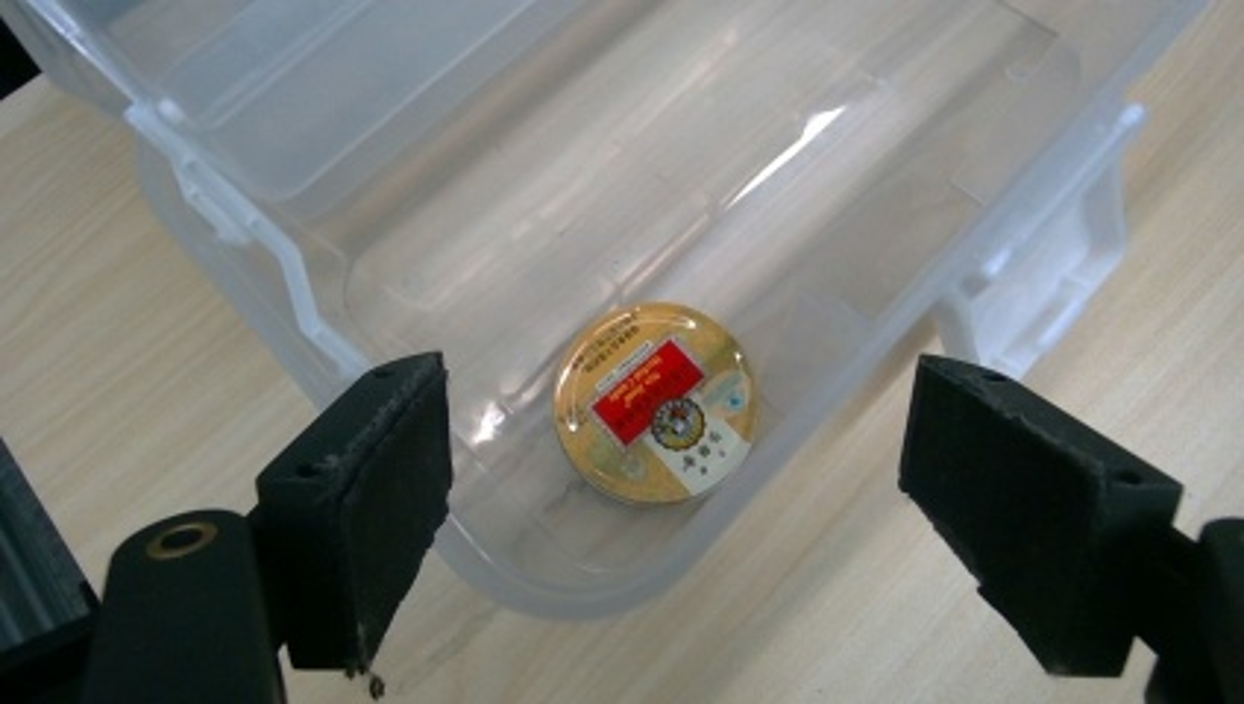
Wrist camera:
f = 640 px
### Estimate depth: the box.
The image puts the box at a depth of 27.9 centimetres.

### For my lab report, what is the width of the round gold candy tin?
The real-world width of the round gold candy tin is close to 6.8 centimetres.

